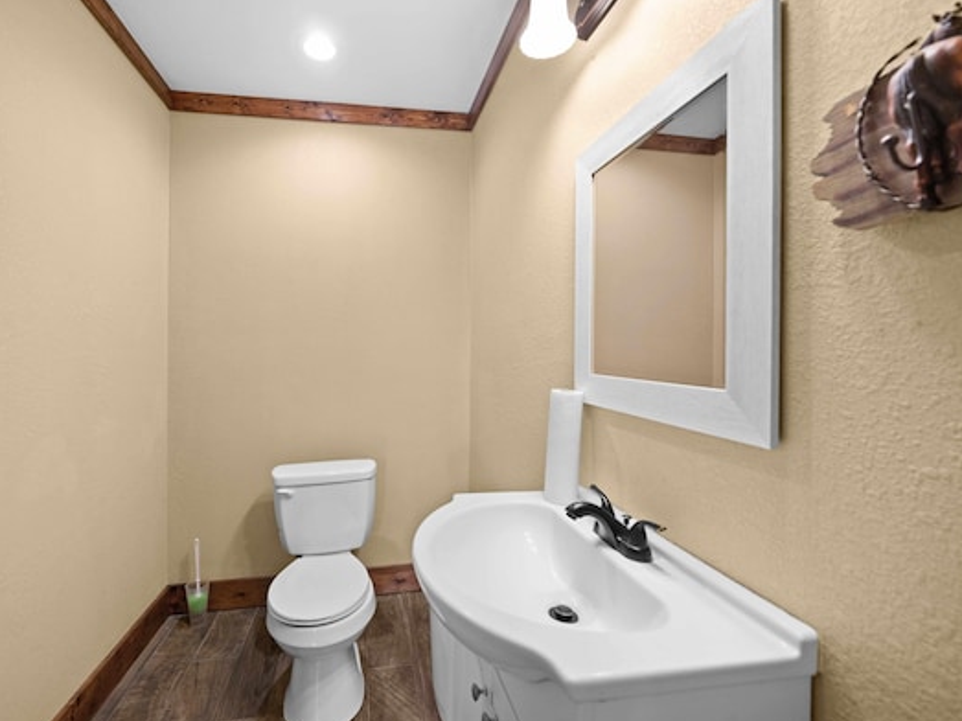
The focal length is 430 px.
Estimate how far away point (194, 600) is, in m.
2.061
